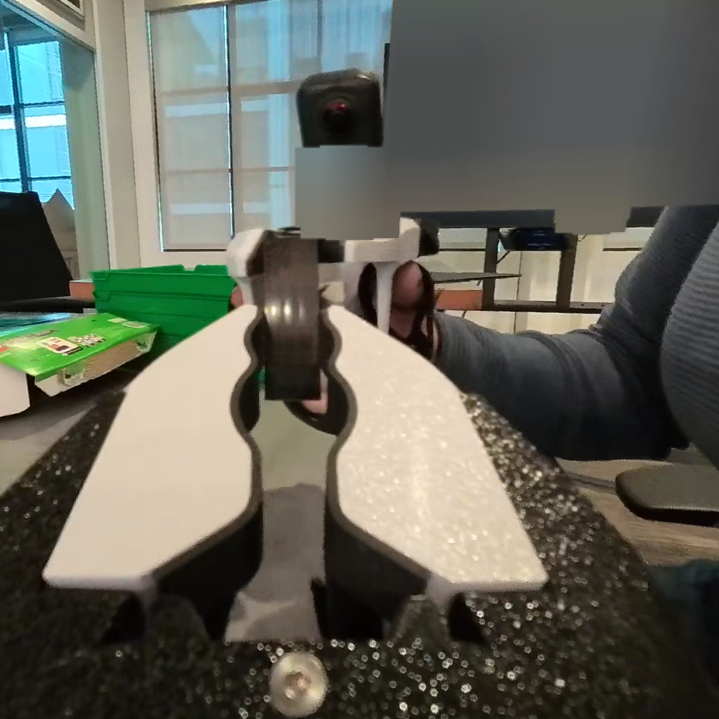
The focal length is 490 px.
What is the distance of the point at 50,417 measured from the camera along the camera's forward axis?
438mm

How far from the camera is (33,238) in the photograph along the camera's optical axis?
138.2 cm

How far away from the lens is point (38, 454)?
36.0 cm

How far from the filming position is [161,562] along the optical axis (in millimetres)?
62

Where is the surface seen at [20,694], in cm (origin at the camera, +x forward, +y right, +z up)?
(4.5, -3.4, -3.3)

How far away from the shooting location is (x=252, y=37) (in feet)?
12.84

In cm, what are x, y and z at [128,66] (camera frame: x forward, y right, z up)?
(397.4, -206.0, 259.2)

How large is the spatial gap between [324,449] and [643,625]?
34.3 cm

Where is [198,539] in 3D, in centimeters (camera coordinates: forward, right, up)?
(6.6, -2.3, -2.5)

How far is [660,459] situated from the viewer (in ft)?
1.40

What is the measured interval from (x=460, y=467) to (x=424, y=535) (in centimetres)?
1.5

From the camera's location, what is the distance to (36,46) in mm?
3808

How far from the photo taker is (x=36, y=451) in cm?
36.3

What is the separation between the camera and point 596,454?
1.328 feet
